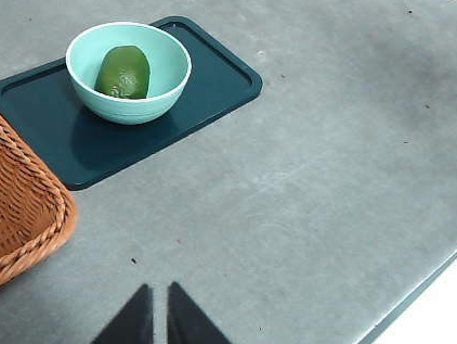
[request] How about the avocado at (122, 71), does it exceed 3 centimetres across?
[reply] yes
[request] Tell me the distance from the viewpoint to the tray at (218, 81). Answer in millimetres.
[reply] approx. 545 millimetres
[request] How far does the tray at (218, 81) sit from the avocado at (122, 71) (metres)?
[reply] approx. 0.122 metres
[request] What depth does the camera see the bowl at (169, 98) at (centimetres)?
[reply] approx. 46.0 centimetres
